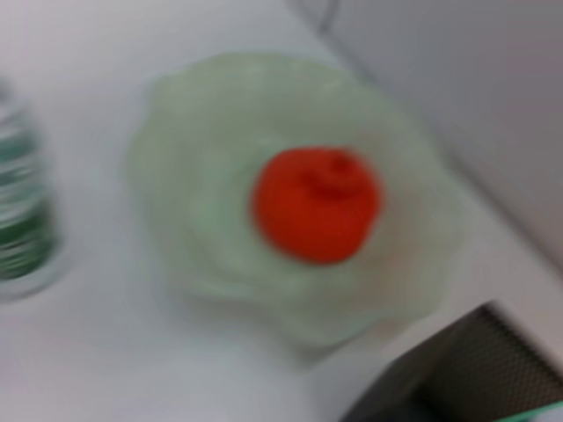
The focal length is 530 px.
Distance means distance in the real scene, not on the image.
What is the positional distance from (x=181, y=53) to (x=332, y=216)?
20.0 cm

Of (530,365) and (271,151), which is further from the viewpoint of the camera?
(271,151)

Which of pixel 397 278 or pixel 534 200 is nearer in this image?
pixel 397 278

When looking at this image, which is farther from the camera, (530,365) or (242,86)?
(242,86)

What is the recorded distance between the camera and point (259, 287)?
0.34 metres

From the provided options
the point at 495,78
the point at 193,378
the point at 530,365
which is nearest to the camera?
the point at 530,365

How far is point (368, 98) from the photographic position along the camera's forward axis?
409 millimetres

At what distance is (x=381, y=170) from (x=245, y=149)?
0.10 meters

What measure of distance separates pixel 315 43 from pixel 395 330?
0.882ft

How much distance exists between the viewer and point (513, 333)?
268mm

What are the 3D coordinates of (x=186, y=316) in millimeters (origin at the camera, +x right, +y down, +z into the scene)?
(-61, 62, 320)

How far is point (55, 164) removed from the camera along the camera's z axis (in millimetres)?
350

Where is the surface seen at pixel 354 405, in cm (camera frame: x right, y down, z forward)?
(4.0, 11.5, 31.8)

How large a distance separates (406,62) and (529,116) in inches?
4.41

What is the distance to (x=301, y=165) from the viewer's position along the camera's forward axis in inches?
13.29

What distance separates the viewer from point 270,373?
0.32 m

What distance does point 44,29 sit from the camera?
1.334 feet

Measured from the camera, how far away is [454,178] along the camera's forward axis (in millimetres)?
437

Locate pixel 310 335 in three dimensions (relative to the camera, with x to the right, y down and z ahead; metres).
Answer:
(0.015, 0.077, 0.334)

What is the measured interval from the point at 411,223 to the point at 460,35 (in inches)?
5.74

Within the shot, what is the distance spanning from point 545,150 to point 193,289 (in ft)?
0.89

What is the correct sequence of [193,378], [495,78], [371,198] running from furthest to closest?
[495,78] > [371,198] > [193,378]

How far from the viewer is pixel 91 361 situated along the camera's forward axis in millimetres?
294
